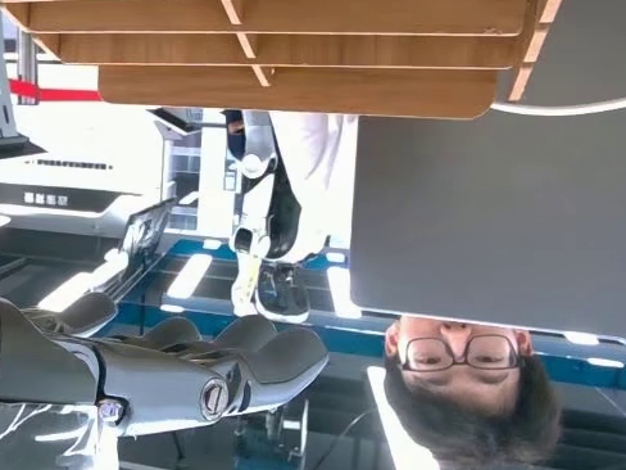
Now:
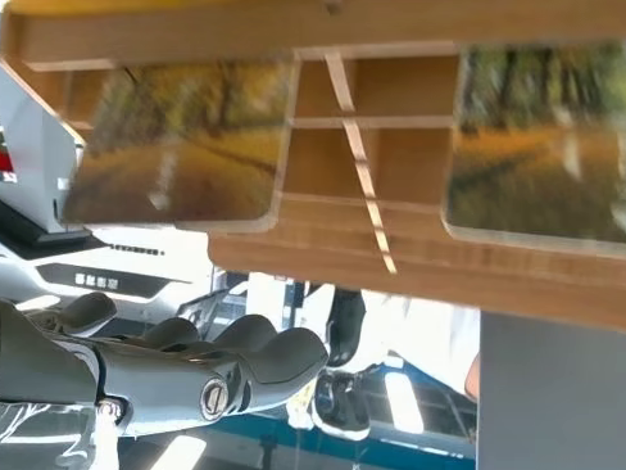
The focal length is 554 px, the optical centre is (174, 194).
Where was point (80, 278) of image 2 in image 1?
[29, 196]
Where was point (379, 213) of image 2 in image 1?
[234, 7]
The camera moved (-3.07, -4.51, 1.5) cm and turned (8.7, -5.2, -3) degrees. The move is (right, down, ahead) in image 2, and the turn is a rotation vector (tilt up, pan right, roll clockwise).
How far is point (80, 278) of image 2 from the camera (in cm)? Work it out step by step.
Match in image 1: (29, 196)
Lens distortion: small
Corrected for the turn = (29, 196) rotated by (-8.7, 5.2, 3) degrees = (78, 274)
Disparity in y = 274 − 278 = -4 px, too small to triangulate
Estimated depth ≈ 879.5 cm
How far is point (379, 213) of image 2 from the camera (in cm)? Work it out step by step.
Match in image 1: (234, 7)
Lens distortion: small
Corrected for the turn = (234, 7) rotated by (-8.7, 5.2, 3) degrees = (290, 99)
Disparity in y = 99 − 213 = -114 px
Pixels from centre = 99 − 194 = -95 px
Depth = (focal length × move down − pixels from centre × move ahead) ÷ disparity = (554 × (-4.51) − (-95) × 1.5) ÷ (-114) = (-2498.54 − (-142.5)) ÷ (-114) = -2356.04 ÷ (-114) = 20.7 cm
